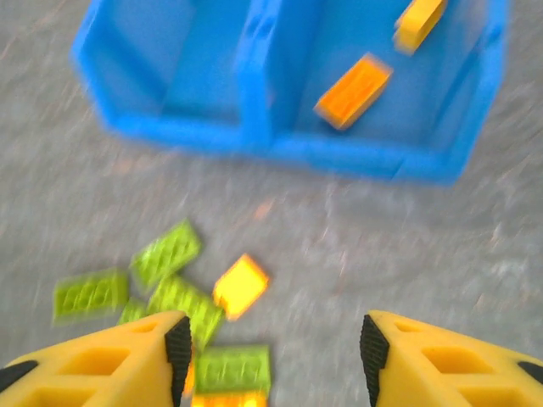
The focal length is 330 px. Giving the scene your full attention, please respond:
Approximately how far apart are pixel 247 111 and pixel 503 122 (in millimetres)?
224

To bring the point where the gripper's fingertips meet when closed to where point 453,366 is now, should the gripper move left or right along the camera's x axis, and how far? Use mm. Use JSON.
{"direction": "right", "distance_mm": 38}

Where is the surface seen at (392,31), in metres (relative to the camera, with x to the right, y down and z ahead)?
(0.118, -0.170, 0.330)

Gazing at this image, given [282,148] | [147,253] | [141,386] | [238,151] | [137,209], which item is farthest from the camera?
[137,209]

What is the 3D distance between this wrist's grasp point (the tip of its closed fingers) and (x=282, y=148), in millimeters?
186

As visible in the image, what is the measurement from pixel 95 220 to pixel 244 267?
17.7 cm

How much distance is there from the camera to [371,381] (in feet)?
0.29

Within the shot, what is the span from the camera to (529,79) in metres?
0.29

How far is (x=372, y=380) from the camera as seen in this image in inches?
3.36

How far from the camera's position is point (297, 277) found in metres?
0.29

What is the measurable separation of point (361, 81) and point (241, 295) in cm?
21.5

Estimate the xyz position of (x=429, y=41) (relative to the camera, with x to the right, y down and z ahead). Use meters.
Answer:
(0.150, -0.155, 0.319)

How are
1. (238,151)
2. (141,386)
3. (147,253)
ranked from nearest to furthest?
(141,386), (238,151), (147,253)

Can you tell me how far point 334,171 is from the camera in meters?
0.31

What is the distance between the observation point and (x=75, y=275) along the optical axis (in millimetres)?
333

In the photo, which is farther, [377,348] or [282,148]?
[282,148]

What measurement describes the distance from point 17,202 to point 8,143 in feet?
0.27

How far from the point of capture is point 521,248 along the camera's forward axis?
259mm

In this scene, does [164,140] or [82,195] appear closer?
[164,140]

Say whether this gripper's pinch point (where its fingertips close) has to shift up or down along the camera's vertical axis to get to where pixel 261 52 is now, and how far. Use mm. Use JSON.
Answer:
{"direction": "up", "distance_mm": 135}

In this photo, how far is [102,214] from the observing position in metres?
0.35

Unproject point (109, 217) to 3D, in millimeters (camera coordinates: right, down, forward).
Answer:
(-171, 17, 343)

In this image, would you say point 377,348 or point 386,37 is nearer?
point 377,348

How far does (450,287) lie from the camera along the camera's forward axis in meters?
0.26

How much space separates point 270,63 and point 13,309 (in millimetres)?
354

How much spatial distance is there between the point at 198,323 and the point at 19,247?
234 millimetres

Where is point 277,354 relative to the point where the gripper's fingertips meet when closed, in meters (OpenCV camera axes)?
(0.002, 0.093, 0.181)
